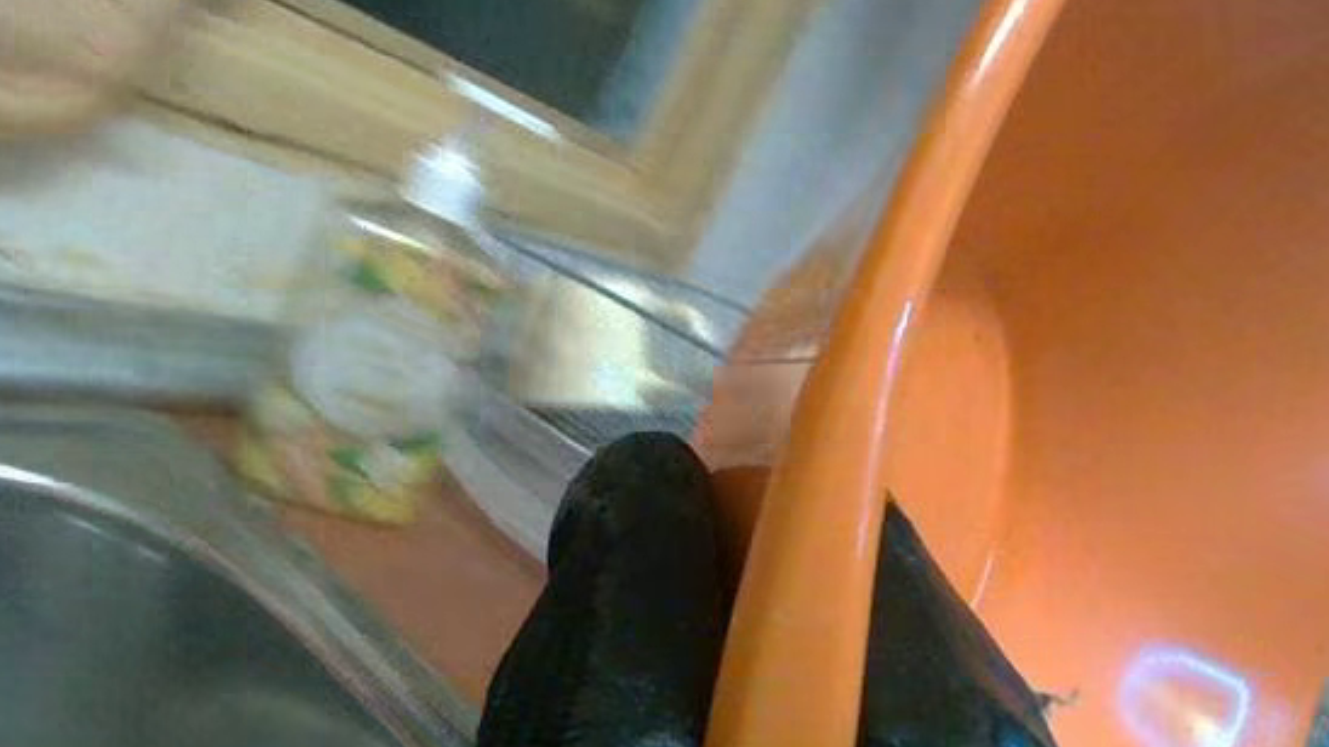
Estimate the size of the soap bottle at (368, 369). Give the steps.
Physical span ≈ 15.8 cm
Edges: (318, 509), (454, 135)
Span in the image = √((454 - 318)² + (509 - 135)²) = 398 px
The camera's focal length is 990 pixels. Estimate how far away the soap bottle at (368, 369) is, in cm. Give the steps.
Depth = focal length × physical span / span in the image = 990 × 15.8 / 398 = 39.3 cm
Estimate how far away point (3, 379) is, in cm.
35.5
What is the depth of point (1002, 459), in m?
0.169
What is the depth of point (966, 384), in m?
0.157
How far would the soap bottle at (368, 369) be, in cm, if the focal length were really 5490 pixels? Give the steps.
Depth = focal length × physical span / span in the image = 5490 × 15.8 / 398 = 217.9 cm
